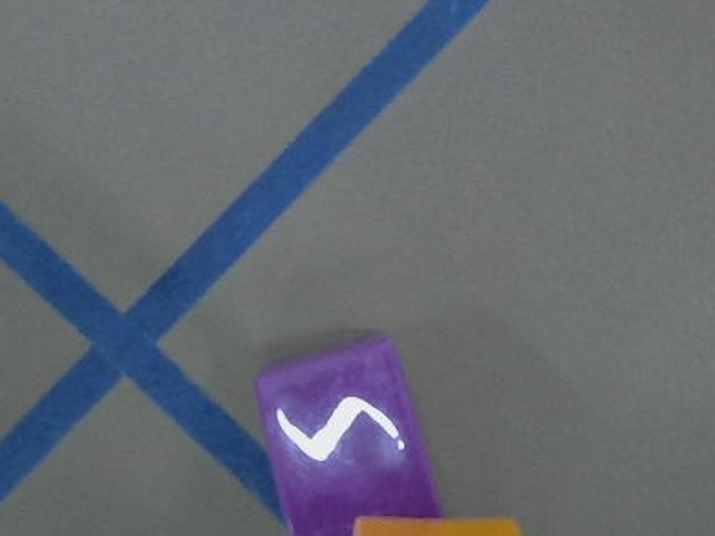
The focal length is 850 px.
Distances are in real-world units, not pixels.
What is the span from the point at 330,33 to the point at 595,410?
0.352 ft

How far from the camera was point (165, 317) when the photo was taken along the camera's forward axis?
19.6 cm

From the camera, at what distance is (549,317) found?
0.198 metres

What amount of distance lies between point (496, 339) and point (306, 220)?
0.172ft

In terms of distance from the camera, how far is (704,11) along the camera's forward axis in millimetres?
198

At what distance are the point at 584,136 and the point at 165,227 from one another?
0.325 feet

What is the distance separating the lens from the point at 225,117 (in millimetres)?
196

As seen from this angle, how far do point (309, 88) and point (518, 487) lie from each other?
10.5 cm

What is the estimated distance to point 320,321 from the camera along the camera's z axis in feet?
0.645

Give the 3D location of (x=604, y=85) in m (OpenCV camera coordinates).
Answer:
(0.057, -0.042, 0.197)

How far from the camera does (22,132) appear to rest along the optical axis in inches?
7.68

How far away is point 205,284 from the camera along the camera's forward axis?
196 millimetres

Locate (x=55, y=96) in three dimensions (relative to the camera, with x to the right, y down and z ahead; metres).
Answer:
(-0.068, -0.039, 0.195)

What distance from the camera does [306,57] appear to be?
0.196 m

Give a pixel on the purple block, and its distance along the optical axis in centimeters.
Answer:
(337, 452), 17.3 centimeters
